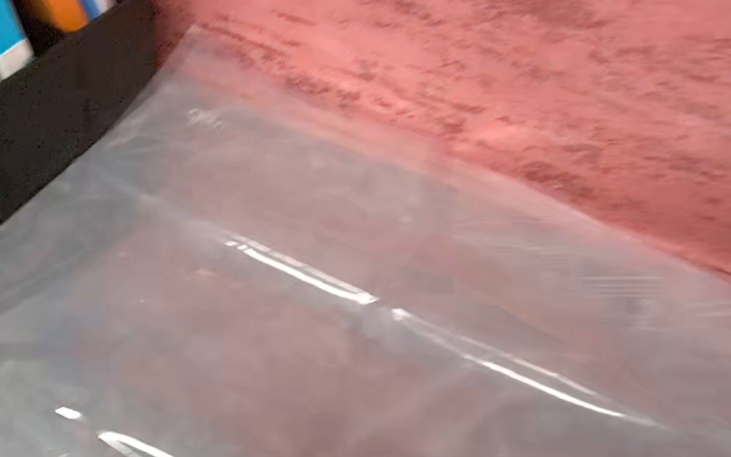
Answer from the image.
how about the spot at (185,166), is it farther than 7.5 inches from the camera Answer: yes
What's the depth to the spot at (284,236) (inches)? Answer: 16.4 inches
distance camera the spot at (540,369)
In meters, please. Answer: 0.394 meters
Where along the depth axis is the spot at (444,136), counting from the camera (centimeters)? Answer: 51.3 centimeters
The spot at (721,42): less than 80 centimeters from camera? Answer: yes
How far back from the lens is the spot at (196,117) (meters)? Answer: 0.480 meters
